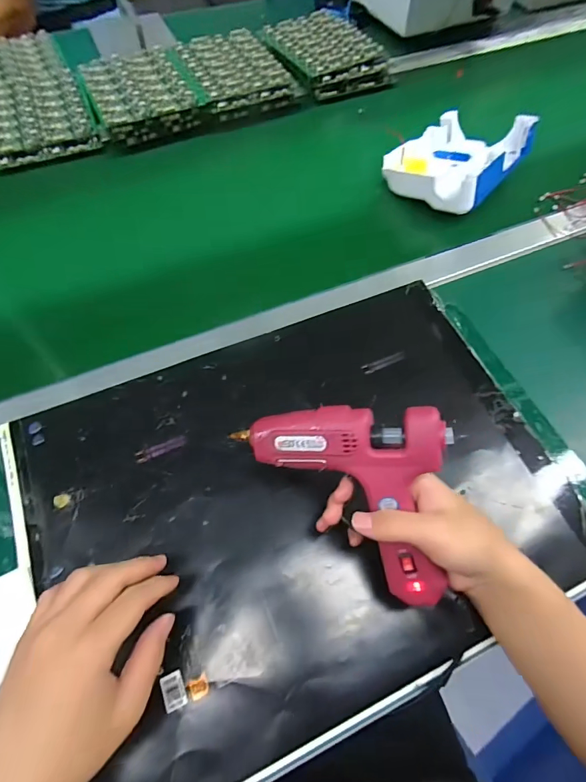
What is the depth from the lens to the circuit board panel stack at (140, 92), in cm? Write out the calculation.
Edge pixels: (95, 113), (188, 83)
Real size across the view: about 15.6 cm
Size in pixels = sqrt((188 - 95)^2 + (113 - 83)^2) = 98 px
Focal length: about 410 px
Distance from the camera = focal length * real size / size in pixels = 410 * 15.6 / 98 = 65.3 cm
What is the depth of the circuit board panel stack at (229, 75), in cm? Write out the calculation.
Edge pixels: (172, 47), (302, 93)
Real size across the view: about 23.0 cm
Size in pixels = sqrt((302 - 172)^2 + (93 - 47)^2) = 138 px
Distance from the camera = focal length * real size / size in pixels = 410 * 23.0 / 138 = 68.3 cm
